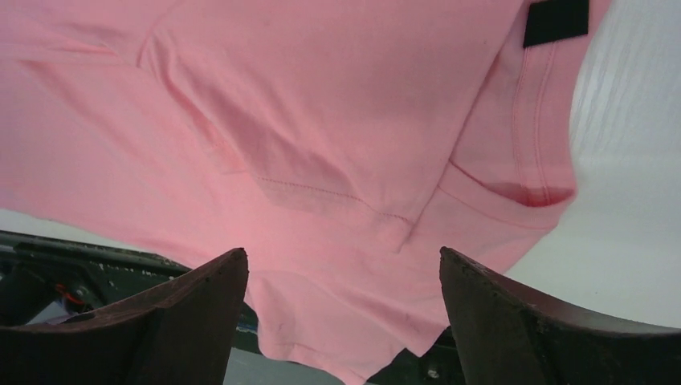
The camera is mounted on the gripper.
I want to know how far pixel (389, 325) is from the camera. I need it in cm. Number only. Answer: 28.3
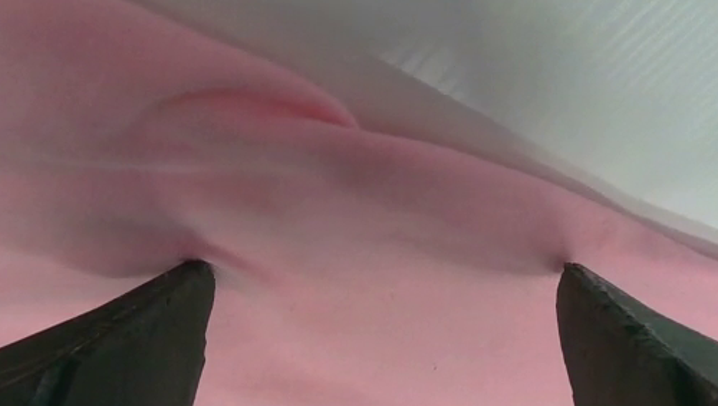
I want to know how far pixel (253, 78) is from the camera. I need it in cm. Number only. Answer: 11.6
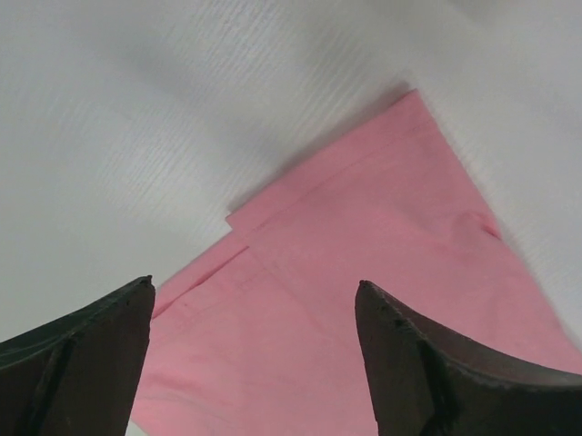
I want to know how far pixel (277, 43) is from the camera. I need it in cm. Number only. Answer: 19.8
